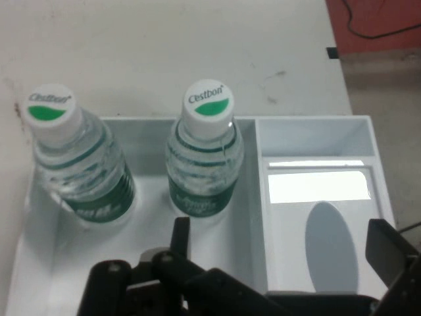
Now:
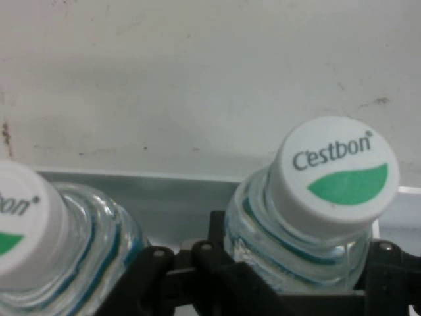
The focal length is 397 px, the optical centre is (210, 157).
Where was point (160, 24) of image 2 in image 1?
[123, 28]
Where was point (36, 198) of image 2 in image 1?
[69, 96]
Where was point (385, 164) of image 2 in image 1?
moved
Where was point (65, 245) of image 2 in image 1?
[81, 122]
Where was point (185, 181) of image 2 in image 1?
[143, 122]
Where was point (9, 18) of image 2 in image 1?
[11, 29]
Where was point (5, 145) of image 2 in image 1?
[18, 118]
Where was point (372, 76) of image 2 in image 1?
[274, 57]
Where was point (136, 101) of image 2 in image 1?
[109, 83]
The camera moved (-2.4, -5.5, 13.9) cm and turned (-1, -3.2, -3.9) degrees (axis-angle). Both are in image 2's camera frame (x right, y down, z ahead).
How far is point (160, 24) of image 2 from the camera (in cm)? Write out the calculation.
In image 1: (123, 28)
Lens distortion: small
Without the rotation = (123, 28) rotated by (1, 3.2, 3.9) degrees = (155, 17)
Shift in y = 17 - 24 = -7 px, too small to triangulate
Estimated depth ≈ 35.4 cm
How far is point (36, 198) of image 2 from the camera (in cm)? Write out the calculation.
In image 1: (69, 96)
Lens distortion: small
Without the rotation = (69, 96) rotated by (1, 3.2, 3.9) degrees = (98, 81)
Shift in y = 81 - 198 = -117 px
Pixels from centre = 81 - 157 = -76 px
Depth = (focal length · move down - pixels from centre · move ahead) / shift = (397 · (-5.5) - (-76) · 13.9) / (-117) = (-2183.5 - (-1056.4)) / (-117) = -1127.1 / (-117) = 9.6 cm
